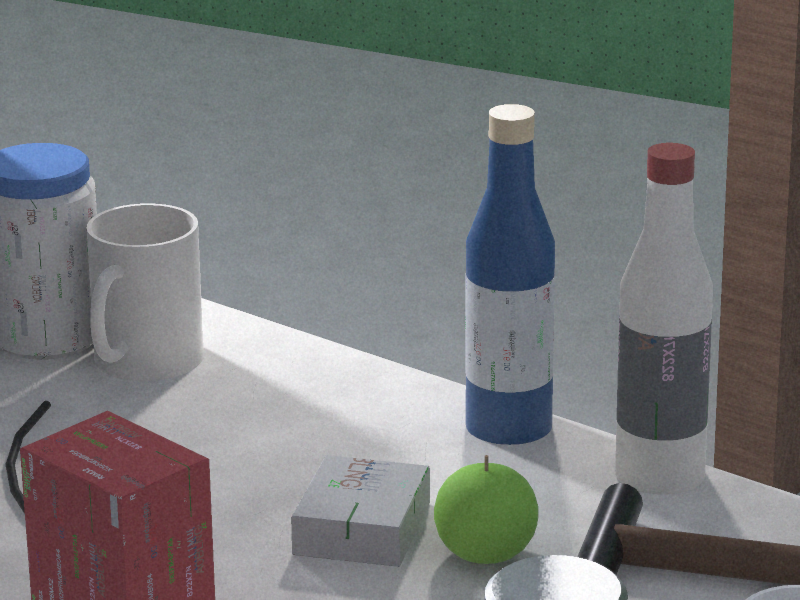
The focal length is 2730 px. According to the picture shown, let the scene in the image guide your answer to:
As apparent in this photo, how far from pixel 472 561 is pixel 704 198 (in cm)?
305.6

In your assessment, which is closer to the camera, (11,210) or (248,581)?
(248,581)

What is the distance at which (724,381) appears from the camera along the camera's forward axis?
11.989 feet

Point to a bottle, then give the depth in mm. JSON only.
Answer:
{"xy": [510, 293], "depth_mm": 1818}

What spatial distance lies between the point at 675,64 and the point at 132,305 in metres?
3.29

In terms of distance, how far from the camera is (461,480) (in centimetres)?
169.9

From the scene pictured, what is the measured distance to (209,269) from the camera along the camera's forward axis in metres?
4.45

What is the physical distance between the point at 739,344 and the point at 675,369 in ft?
6.16

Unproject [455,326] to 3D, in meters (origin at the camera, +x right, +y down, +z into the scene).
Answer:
(0.086, 0.041, 4.241)

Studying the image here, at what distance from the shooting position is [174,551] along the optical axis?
1.51 m

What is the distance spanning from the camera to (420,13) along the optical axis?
5330 millimetres

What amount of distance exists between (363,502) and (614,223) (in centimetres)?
291.3

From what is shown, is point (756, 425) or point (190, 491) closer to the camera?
point (190, 491)

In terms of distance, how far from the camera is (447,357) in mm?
4141

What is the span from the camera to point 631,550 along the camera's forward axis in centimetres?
169.9

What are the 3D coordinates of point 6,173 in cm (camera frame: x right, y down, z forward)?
(-28.1, -9.0, 194.6)

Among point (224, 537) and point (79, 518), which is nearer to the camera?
point (79, 518)

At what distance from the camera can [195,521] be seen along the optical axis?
1512 mm
